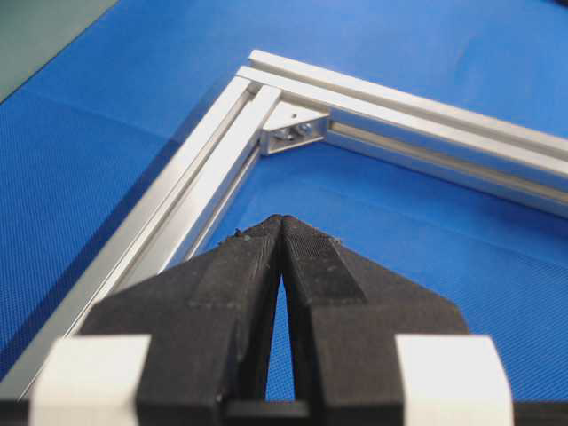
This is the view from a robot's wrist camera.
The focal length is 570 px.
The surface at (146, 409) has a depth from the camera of 6.0 centimeters.
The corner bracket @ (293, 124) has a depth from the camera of 31.6 centimeters.
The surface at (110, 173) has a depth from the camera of 30.9 centimeters.
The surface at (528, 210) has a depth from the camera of 31.0 centimeters.
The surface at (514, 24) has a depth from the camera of 43.8 centimeters.
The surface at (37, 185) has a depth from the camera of 30.0 centimeters.
